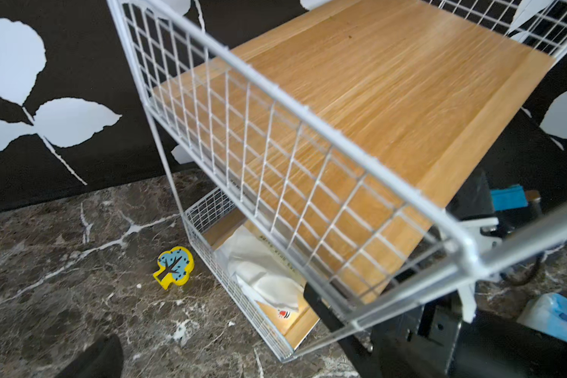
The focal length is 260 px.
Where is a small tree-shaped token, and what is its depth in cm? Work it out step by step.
Pixel: (176, 263)
Opposite edges: (166, 251), (180, 285)
Apparent size = √((180 - 166)² + (285 - 251)²) = 37 px
Physical size ≈ 5.0 cm
Depth = focal length · physical size / apparent size = 260 · 5.0 / 37 = 35.1 cm
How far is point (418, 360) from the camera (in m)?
0.08
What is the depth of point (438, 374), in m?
0.07
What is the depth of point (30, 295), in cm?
33.9
